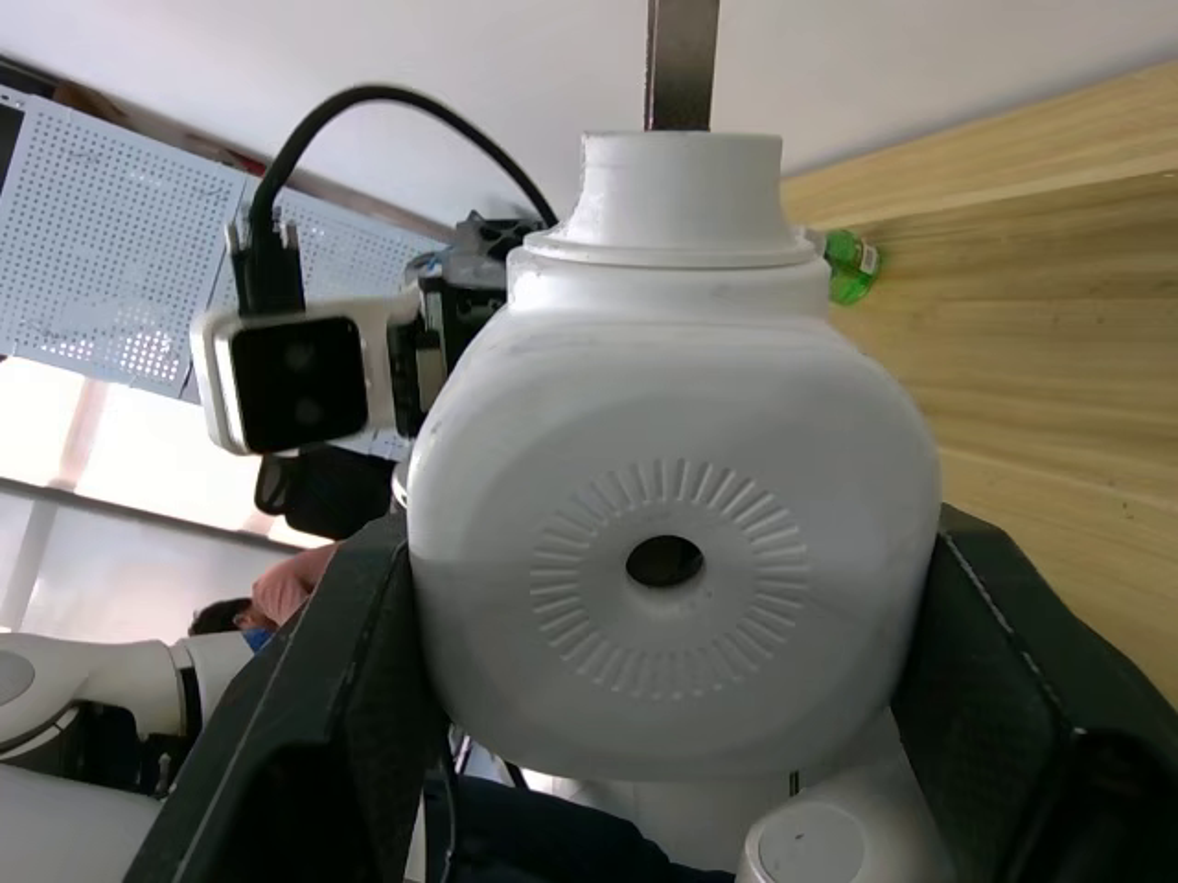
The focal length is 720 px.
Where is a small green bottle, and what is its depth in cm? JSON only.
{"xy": [853, 258], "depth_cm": 45.2}
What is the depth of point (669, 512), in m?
0.073
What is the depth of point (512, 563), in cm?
7.5
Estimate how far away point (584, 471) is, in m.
0.071
